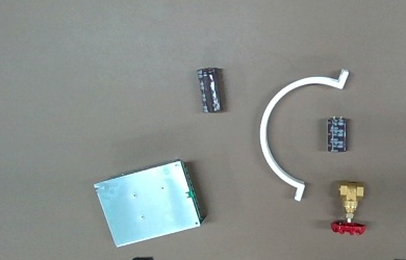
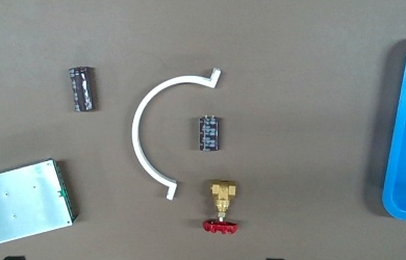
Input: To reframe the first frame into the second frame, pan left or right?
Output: Right.
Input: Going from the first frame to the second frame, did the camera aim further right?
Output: Yes.
